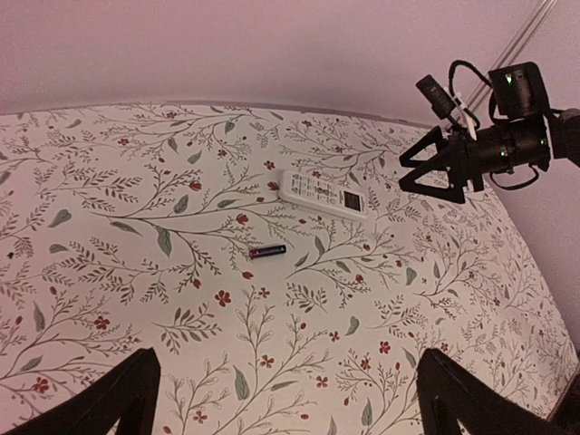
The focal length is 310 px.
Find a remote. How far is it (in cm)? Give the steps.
Pixel: (323, 191)
Edge pixels: (279, 182), (367, 209)
Apparent size = sqrt((367 - 279)^2 + (209 - 182)^2) = 92 px
Physical size ≈ 13.0 cm
Distance = focal length * physical size / apparent size = 310 * 13.0 / 92 = 43.8 cm
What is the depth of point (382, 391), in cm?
29.8
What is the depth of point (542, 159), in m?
0.287
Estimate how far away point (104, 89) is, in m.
0.408
